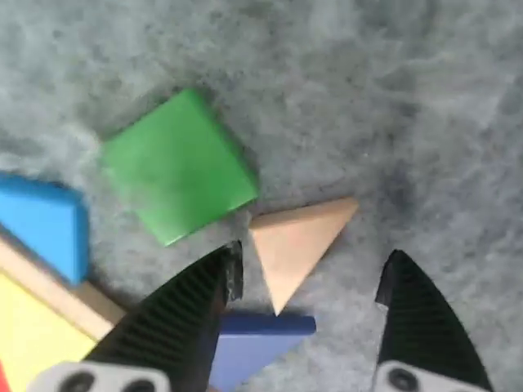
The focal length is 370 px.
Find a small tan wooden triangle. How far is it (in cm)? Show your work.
Position in the image: (298, 236)
Endpoints: (261, 215), (319, 259)
Apparent size = √((319 − 261)² + (259 − 215)²) = 73 px
Actual size ≈ 2.3 cm
Depth = focal length × actual size / apparent size = 370 × 2.3 / 73 = 11.7 cm
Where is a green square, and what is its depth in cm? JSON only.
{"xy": [178, 166], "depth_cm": 10.3}
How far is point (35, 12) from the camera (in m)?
0.098
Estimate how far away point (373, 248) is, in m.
0.123
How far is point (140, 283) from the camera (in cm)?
13.5
